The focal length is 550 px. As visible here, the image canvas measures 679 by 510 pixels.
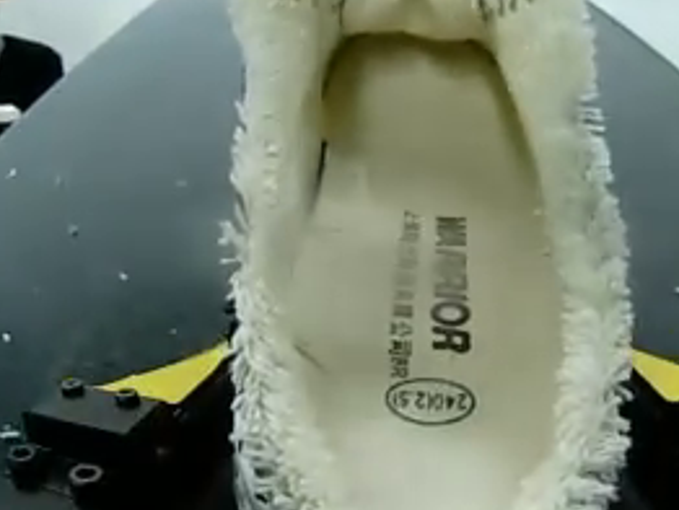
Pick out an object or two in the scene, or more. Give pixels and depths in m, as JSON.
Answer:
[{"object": "insole", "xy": [421, 255], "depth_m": 0.137}]

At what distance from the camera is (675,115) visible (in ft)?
0.817

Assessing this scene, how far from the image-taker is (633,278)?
0.158 meters

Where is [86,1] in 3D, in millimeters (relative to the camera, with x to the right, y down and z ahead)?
(-827, -747, 1462)

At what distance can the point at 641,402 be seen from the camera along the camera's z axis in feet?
0.282

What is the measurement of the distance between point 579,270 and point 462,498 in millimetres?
47

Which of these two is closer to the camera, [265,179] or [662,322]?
[265,179]

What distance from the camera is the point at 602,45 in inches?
13.14

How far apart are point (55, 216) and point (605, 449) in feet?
0.640

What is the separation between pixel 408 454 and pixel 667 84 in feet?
0.972

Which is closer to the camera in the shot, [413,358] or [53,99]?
[413,358]

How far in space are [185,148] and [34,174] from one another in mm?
72

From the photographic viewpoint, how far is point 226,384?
0.104 meters

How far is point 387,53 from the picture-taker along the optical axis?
187 millimetres

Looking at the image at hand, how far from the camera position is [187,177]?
0.210m

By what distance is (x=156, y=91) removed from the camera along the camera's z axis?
27.7 cm

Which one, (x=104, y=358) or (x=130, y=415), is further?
(x=104, y=358)

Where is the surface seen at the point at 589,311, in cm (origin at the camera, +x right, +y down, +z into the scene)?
(4.3, 1.1, 8.8)
